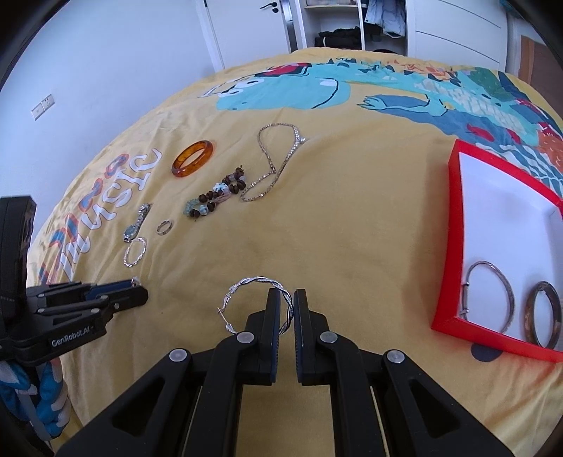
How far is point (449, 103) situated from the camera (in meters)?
0.303

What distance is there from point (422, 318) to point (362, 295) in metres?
0.049

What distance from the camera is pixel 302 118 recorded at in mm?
302

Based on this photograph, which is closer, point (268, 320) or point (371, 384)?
point (371, 384)

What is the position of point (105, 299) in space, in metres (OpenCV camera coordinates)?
(-0.140, 0.046, 0.119)

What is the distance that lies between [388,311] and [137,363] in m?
0.209

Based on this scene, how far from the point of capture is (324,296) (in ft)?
0.489

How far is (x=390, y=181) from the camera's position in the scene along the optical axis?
0.651ft

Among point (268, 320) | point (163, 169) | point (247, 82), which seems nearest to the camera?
point (268, 320)

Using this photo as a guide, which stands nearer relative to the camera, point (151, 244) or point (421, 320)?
point (421, 320)

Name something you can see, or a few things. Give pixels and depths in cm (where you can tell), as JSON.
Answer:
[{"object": "twisted silver hoop earring", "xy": [246, 287]}, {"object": "red tray", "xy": [454, 243], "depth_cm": 13.4}]

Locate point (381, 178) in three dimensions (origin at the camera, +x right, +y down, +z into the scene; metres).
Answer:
(0.098, -0.064, 0.203)

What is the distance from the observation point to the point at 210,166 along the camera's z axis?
0.880ft

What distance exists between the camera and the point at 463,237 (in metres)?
0.118

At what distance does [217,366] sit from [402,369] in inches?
2.46

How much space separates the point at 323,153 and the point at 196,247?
0.175 m

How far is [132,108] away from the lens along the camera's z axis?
1.118 metres

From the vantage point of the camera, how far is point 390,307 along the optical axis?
0.136 metres
